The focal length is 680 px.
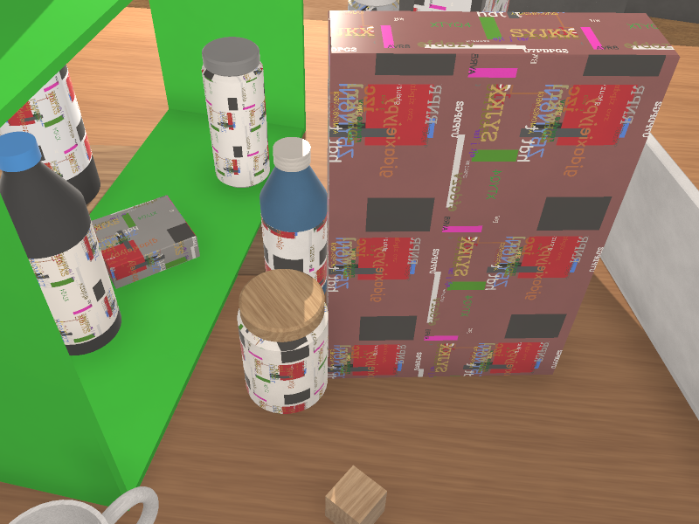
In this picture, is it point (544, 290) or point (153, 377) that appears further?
point (153, 377)

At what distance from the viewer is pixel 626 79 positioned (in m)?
0.388

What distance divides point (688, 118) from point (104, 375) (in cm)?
77.7

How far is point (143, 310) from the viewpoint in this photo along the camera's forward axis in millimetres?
622

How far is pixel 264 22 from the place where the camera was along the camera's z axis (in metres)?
0.751

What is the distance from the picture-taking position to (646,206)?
53.9cm

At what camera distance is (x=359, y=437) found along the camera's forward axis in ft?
1.780

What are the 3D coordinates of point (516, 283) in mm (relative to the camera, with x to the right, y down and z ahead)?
(124, 16, 506)

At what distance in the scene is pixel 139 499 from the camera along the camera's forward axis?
43.3cm

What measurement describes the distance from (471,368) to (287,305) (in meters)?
0.181

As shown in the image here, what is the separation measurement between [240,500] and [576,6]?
6.600ft

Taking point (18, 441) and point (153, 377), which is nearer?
point (18, 441)

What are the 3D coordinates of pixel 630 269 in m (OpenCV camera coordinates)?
(0.255, 0.007, 0.618)

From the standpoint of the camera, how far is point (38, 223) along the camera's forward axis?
0.487 metres

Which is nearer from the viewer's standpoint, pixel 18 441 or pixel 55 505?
pixel 55 505

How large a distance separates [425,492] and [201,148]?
48.1cm

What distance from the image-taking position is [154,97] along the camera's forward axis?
88.9 centimetres
